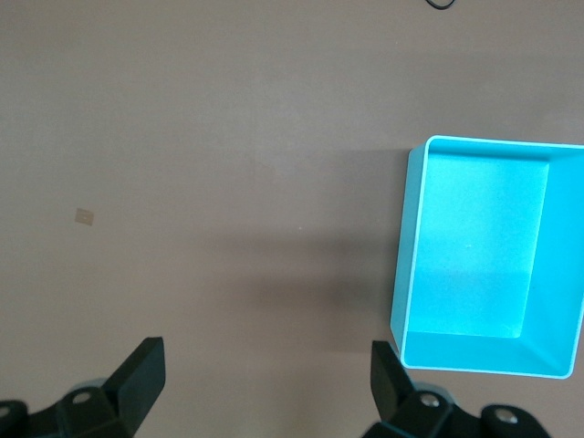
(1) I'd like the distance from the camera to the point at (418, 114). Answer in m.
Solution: 0.539
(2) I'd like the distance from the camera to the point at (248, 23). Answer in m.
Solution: 0.527
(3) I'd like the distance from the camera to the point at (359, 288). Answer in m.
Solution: 0.576
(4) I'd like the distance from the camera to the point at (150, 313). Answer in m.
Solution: 0.591
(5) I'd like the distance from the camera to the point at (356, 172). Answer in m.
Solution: 0.553
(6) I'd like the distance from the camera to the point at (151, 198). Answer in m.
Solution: 0.565
